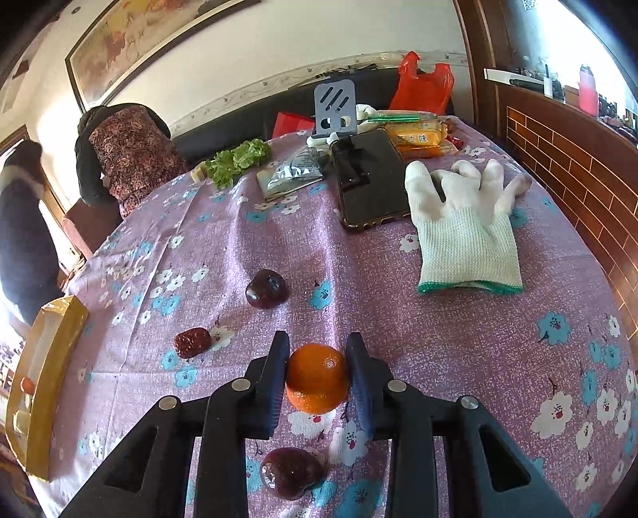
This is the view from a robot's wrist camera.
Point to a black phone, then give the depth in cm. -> (x=371, y=179), 22.6 centimetres
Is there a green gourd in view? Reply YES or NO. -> NO
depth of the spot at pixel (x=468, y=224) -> The distance between the camera and the spot at pixel (x=468, y=224) comes out to 13.0 centimetres.
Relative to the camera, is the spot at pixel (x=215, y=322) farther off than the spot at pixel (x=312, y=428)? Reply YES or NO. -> YES
